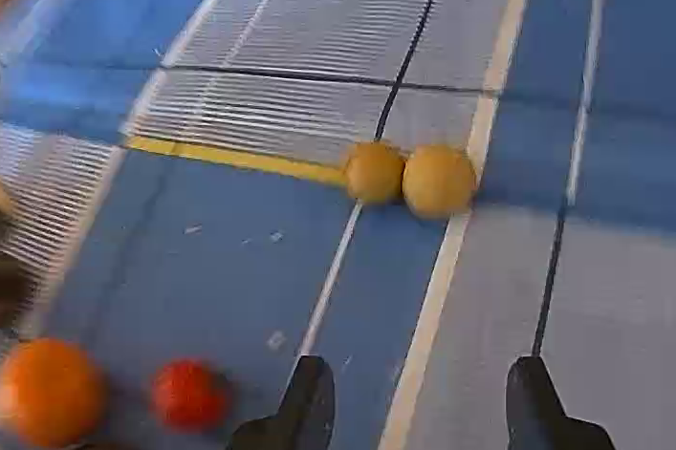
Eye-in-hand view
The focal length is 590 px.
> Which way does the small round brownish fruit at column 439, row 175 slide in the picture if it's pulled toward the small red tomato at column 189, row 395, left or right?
left
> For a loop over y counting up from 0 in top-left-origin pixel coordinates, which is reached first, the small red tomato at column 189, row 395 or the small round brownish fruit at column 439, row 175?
the small round brownish fruit
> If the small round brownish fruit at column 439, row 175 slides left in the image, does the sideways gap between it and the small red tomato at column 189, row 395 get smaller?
yes
